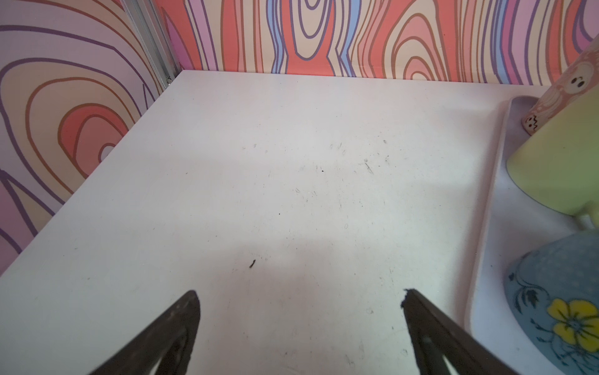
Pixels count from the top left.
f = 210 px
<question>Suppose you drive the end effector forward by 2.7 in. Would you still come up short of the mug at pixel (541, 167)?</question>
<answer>Yes</answer>
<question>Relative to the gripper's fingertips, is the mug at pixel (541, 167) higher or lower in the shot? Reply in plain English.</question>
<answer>In the shot, the mug at pixel (541, 167) appears higher than the gripper's fingertips.</answer>
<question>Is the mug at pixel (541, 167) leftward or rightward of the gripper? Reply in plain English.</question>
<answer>The side of the gripper that the mug at pixel (541, 167) is on is the right.</answer>
